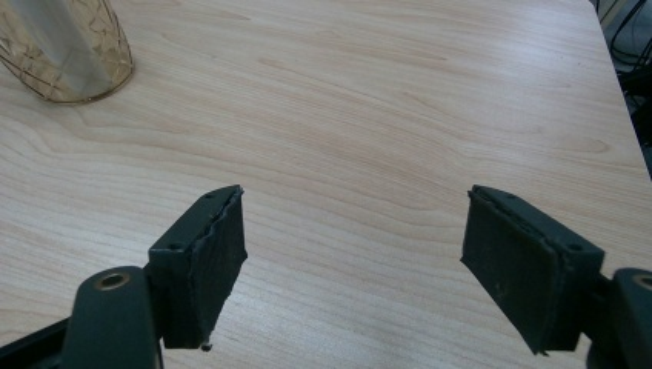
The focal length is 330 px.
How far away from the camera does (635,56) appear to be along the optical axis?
128.4 centimetres

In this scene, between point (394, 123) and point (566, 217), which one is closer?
point (566, 217)

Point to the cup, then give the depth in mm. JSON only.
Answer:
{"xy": [65, 48], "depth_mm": 199}

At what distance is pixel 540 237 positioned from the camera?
0.071 meters

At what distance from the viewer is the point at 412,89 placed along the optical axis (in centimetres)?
24.8

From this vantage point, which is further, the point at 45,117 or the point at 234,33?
the point at 234,33

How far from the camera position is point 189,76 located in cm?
24.7

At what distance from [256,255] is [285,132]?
8.6 cm

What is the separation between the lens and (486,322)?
151 millimetres

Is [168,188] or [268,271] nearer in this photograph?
[268,271]

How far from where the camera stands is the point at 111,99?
0.752ft

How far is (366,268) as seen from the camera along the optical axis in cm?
16.4

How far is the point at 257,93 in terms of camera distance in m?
0.238

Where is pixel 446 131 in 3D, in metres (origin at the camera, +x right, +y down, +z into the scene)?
(0.082, -0.036, 0.223)

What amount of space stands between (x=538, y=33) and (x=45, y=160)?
39.8 cm

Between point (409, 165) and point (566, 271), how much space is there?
0.143m

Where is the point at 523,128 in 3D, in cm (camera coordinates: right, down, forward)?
(13.7, -3.9, 22.7)

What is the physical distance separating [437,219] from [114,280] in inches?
6.14
